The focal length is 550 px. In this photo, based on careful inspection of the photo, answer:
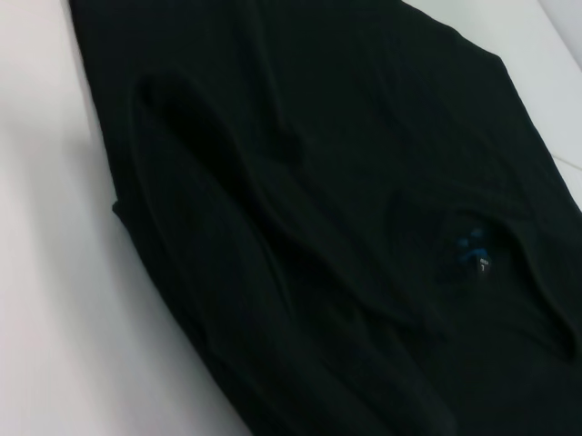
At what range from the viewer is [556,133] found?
2.152ft

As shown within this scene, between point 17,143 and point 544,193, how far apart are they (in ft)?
1.42

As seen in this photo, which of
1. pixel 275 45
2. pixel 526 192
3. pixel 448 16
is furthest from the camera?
pixel 448 16

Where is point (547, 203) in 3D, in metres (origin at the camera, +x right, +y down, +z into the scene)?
(0.227, -0.015, 0.482)

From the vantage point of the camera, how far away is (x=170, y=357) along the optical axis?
200mm

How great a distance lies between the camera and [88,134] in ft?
0.75

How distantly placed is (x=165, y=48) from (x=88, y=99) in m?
0.07

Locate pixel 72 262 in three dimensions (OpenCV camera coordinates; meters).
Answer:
(-0.074, 0.014, 0.195)

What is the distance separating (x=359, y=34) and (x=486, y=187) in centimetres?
15.6

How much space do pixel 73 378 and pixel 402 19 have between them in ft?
1.43

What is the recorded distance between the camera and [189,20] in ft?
1.04

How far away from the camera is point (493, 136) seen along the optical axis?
0.49 metres

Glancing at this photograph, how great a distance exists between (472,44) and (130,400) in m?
0.53

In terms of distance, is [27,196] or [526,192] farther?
[526,192]

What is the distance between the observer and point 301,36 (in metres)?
0.39

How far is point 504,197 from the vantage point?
43.6cm

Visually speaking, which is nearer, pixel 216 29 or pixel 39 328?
pixel 39 328

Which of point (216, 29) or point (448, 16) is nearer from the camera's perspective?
point (216, 29)

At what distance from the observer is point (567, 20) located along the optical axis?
981 millimetres

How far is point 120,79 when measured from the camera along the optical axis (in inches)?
10.09

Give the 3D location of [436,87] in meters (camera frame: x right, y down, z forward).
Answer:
(0.128, -0.113, 0.470)

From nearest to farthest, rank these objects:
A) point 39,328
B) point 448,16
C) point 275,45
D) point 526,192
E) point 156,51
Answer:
point 39,328 → point 156,51 → point 275,45 → point 526,192 → point 448,16

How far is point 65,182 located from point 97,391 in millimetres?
80
